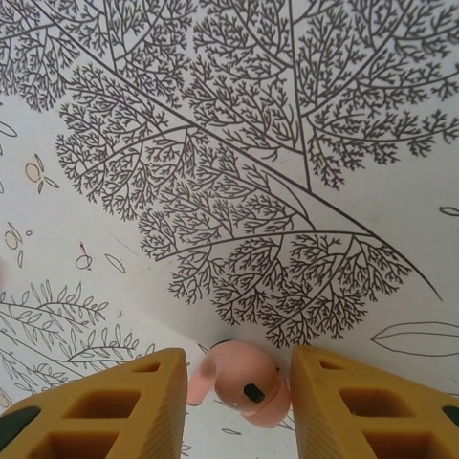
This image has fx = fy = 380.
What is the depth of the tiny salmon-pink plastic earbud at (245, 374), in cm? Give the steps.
Actual size ~ 1.6 cm
Edges: (234, 409), (254, 347)
Apparent size = sqrt((254 - 234)**2 + (409 - 347)**2) = 65 px
Distance = focal length * actual size / apparent size = 380 * 1.6 / 65 = 9.4 cm
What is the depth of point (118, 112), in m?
0.09
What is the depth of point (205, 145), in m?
0.08
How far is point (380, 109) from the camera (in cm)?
6.8
